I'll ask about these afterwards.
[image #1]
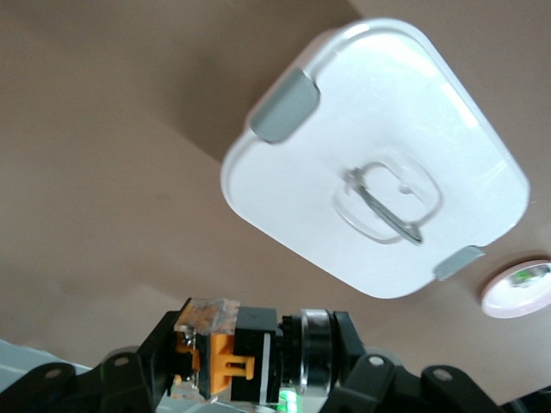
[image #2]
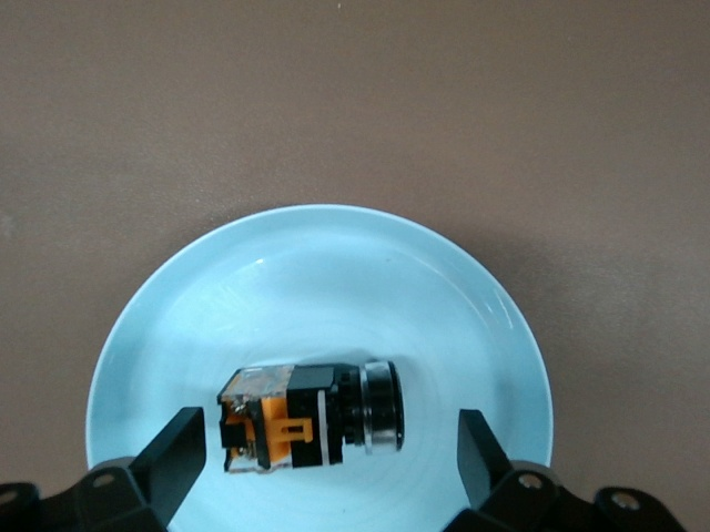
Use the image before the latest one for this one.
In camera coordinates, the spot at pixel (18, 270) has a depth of 568 mm.
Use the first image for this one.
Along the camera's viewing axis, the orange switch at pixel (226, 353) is 125 mm out.
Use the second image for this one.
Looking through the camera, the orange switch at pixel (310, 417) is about 153 mm away.
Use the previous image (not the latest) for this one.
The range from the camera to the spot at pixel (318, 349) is 129 mm.
